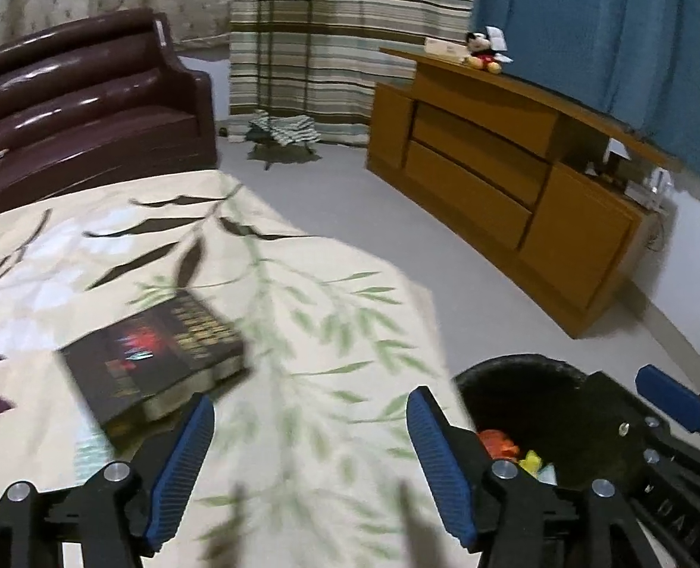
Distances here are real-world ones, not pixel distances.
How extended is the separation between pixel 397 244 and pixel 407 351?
4.043ft

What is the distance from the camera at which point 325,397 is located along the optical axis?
0.180m

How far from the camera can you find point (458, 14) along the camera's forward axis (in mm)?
1577

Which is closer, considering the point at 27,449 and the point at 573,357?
the point at 27,449

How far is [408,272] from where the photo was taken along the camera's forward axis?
1.292 metres

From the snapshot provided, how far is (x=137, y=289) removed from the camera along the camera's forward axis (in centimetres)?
22.3

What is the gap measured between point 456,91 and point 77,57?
1.944 metres

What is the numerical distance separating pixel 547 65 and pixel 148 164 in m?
1.931

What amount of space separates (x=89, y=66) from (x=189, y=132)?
82.2 centimetres

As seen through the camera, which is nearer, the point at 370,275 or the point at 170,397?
the point at 170,397

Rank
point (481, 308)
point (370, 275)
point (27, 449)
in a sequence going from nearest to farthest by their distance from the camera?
1. point (27, 449)
2. point (370, 275)
3. point (481, 308)

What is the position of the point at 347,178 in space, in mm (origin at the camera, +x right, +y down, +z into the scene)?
(-7, -545, 1840)

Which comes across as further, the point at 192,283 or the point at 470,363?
the point at 470,363

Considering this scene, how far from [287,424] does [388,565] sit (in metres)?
0.084

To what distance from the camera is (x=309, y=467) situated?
0.494 ft

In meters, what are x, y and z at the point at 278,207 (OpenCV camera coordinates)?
(-0.306, -0.333, 1.544)

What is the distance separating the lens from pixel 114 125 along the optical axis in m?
1.388

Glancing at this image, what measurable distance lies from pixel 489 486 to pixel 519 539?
18 millimetres

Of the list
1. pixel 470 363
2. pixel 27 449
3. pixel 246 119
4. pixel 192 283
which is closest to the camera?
pixel 27 449

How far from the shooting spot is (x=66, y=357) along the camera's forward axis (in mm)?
136

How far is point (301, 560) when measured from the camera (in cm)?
11.6

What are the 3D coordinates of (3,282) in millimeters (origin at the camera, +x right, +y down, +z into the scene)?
(-299, -7, 210)

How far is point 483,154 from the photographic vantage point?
125.3cm
